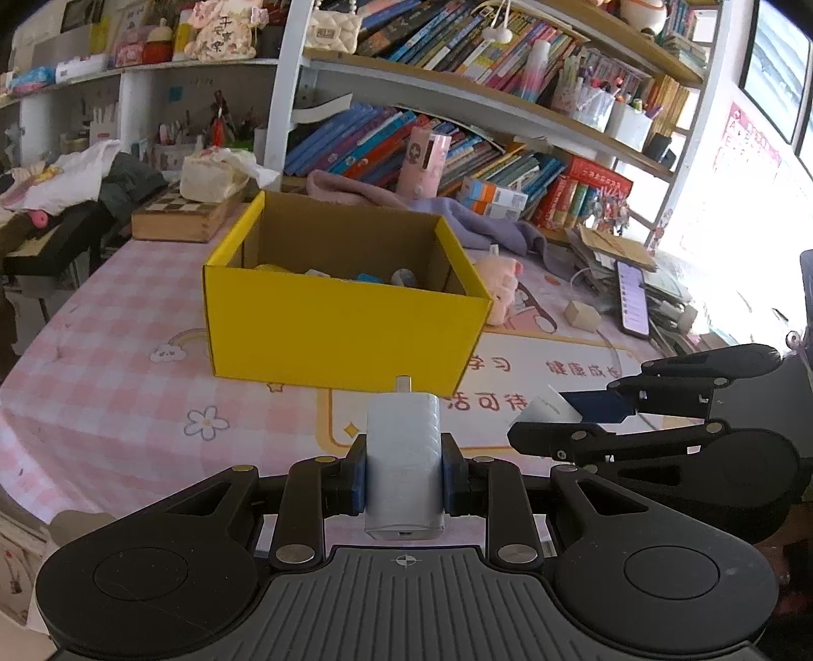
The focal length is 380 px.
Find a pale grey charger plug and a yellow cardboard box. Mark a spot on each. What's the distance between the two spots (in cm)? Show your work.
Pale grey charger plug: pixel (404, 432), depth ≈ 11.6 cm
Yellow cardboard box: pixel (346, 331), depth ≈ 30.6 cm
Offset in the image plane ≈ 6.5 cm
Depth offset = 30.6 − 11.6 = 19.0 cm
Total distance = √(offset in the image plane² + depth offset²) = √(6.5² + 19.0²) = 20.1 cm
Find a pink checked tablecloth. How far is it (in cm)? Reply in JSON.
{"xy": [127, 366], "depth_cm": 29.6}
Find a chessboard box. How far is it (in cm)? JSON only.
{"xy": [178, 214], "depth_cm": 47.5}
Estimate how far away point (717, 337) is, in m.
0.511
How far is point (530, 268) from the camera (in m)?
0.724
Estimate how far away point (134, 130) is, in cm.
61.2
